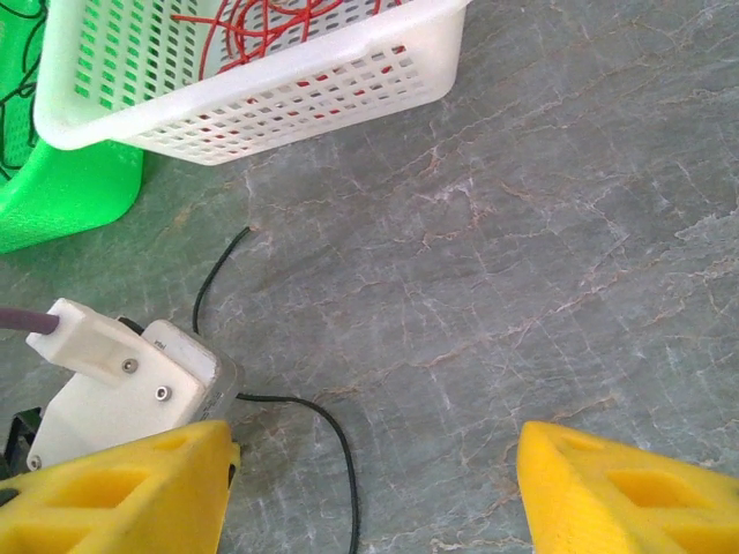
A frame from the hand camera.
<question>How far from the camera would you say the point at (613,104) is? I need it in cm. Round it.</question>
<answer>roughly 25 centimeters</answer>
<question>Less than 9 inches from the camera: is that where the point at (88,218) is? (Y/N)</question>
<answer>N</answer>
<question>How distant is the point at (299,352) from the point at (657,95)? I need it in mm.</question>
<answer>roughly 250 millimeters</answer>
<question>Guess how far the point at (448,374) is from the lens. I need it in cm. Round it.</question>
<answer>roughly 24 centimeters</answer>
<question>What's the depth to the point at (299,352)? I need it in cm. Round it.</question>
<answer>roughly 28 centimeters</answer>
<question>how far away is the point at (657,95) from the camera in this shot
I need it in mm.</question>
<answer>roughly 244 millimeters</answer>
